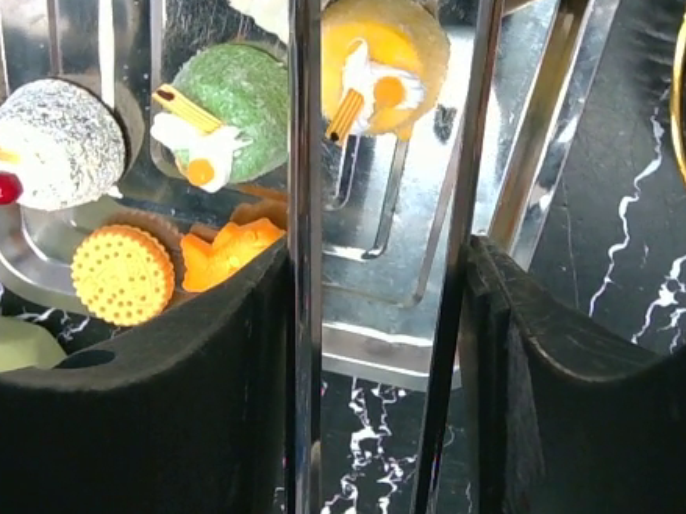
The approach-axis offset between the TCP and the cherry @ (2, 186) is 0.071 meters.
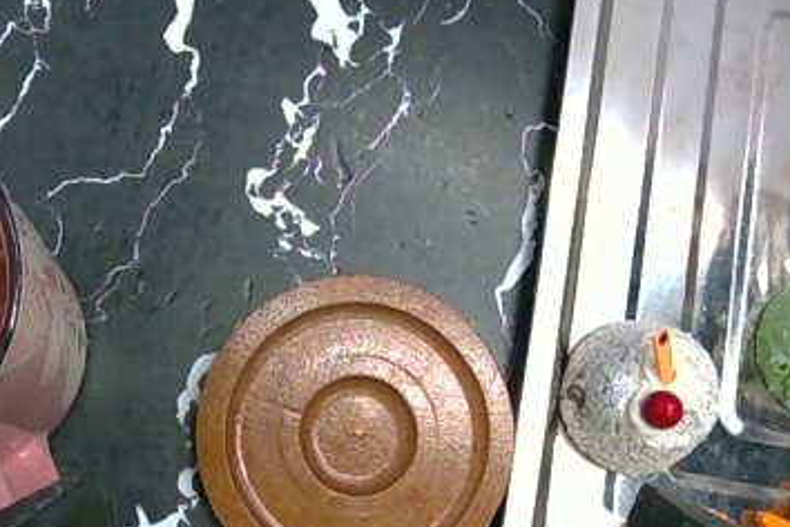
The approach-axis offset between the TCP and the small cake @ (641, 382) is 0.110 meters.
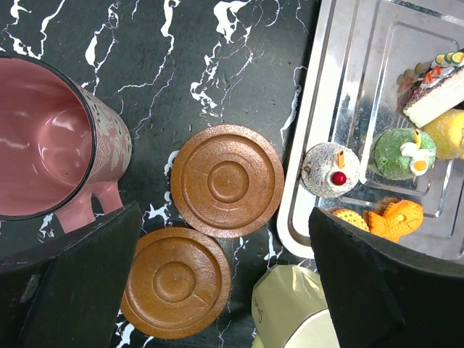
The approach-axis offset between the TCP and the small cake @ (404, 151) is 0.112 meters.
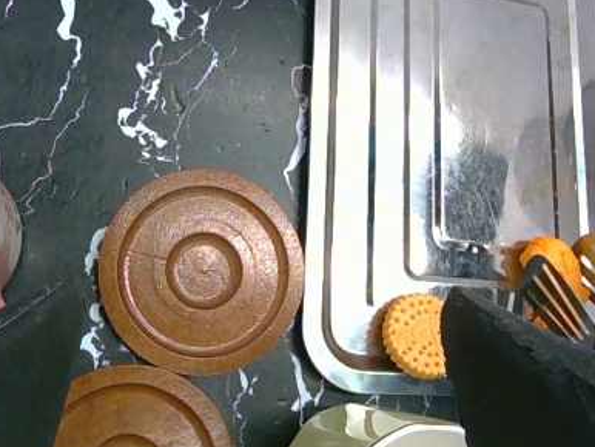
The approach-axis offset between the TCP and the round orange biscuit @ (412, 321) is 0.092 meters.
